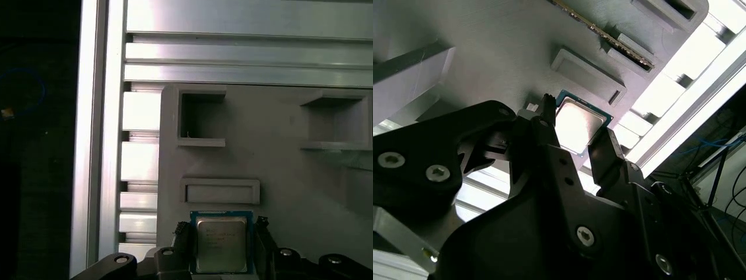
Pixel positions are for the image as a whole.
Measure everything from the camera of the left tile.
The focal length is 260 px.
Query: width of the shallow oblong pocket at pixel 221,192?
Result: 1.8 centimetres
Query: Find the real distance, not the image one, between the cpu at pixel 221,243 and the shallow oblong pocket at pixel 221,192.
(a) 16.3 centimetres
(b) 29.3 centimetres
(c) 5.1 centimetres
(d) 9.1 centimetres
Result: (c) 5.1 centimetres
Query: If you measured the shallow oblong pocket at pixel 221,192 with a tape, what would you get along its longest side?
(a) 3.3 centimetres
(b) 9.7 centimetres
(c) 16.5 centimetres
(d) 5.7 centimetres
Result: (d) 5.7 centimetres
